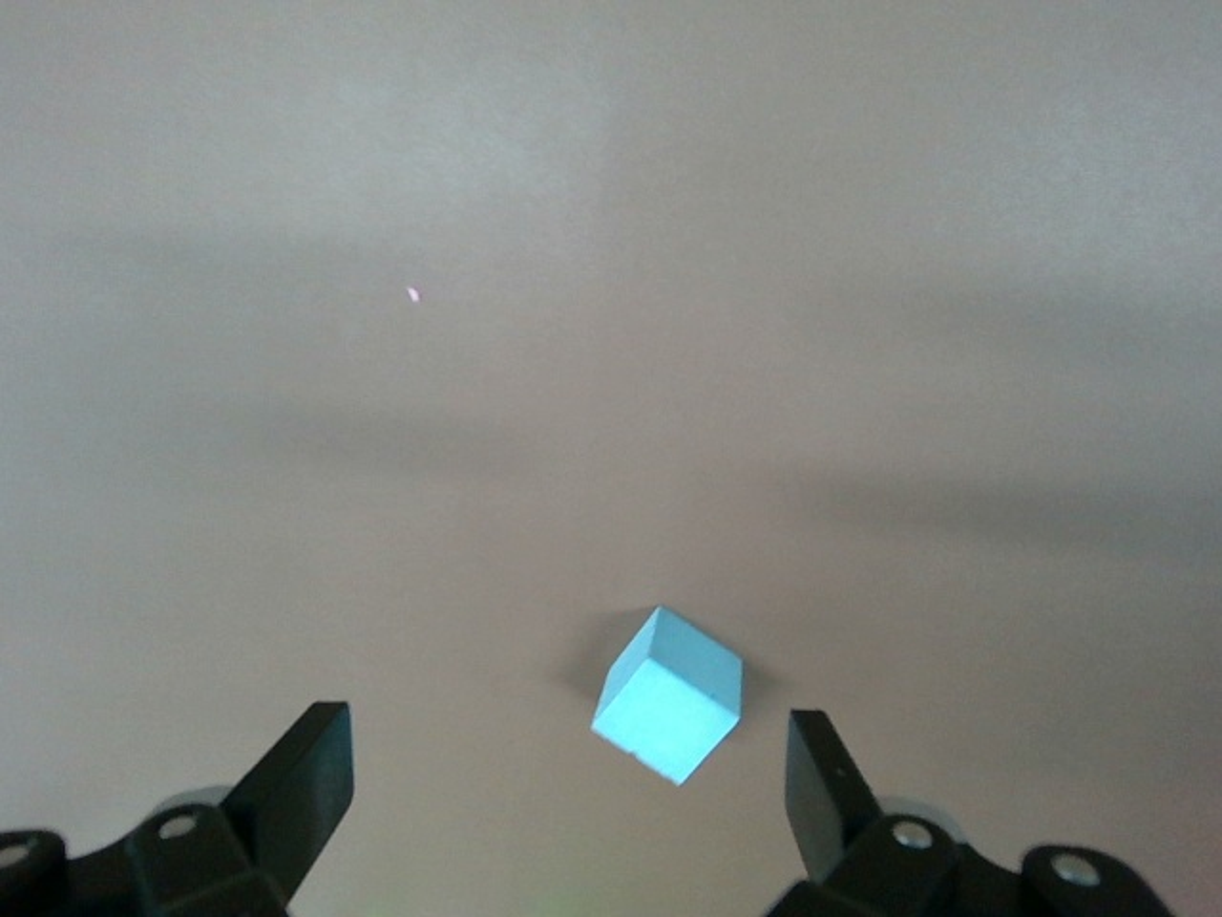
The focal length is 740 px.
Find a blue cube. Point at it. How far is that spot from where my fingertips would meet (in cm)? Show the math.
Where the fingertips would meet: at (570, 746), depth ≈ 16.4 cm
Blue cube: at (667, 696), depth ≈ 40.7 cm
Ahead = object depth - fingertip depth = 40.7 - 16.4 = 24.3 cm
Right of the fingertips ≈ 3.8 cm
Down from the fingertips ≈ 6.4 cm
Straight-line distance = sqrt(ahead^2 + right^2 + down^2) = sqrt(24.3^2 + 3.8^2 + 6.4^2) = 25.4 cm
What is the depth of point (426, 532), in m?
0.464
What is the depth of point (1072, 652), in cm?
42.1
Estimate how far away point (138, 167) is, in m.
0.419
